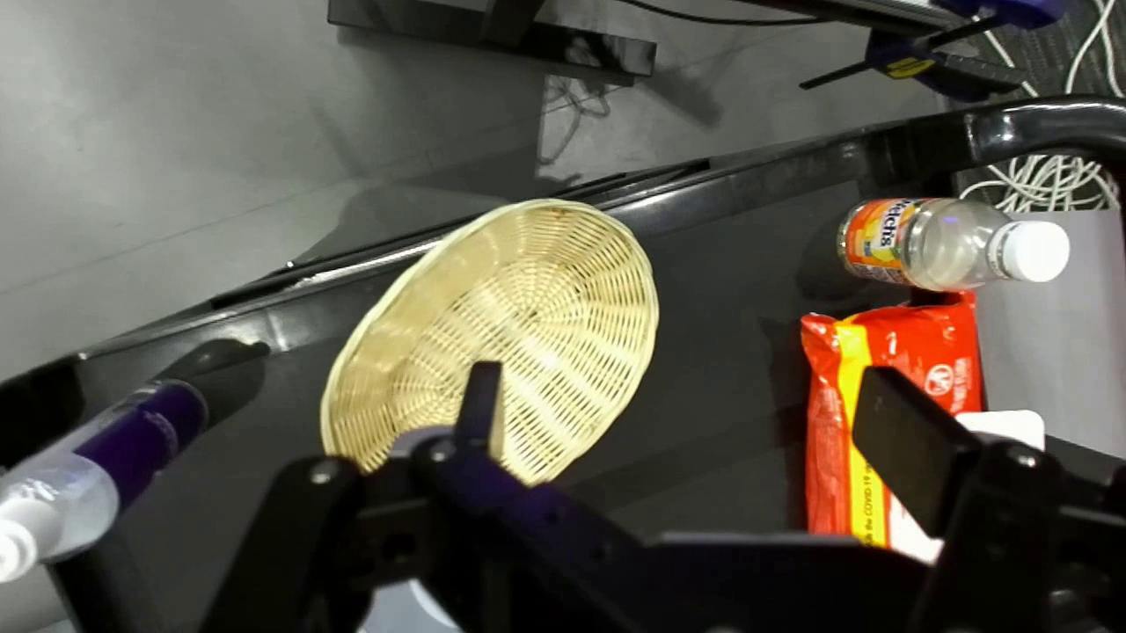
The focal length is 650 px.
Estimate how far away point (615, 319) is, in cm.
44.4
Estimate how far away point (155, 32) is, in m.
1.136
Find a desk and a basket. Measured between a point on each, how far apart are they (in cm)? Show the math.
Desk: at (721, 335), depth ≈ 49.0 cm
Basket: at (536, 316), depth ≈ 45.6 cm
Gap in the image plane ≈ 14.0 cm
Depth gap = 49.0 − 45.6 = 3.4 cm
Straight-line distance = √(gap in the image plane² + depth gap²) = √(14.0² + 3.4²) = 14.4 cm
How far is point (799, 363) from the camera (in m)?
0.505
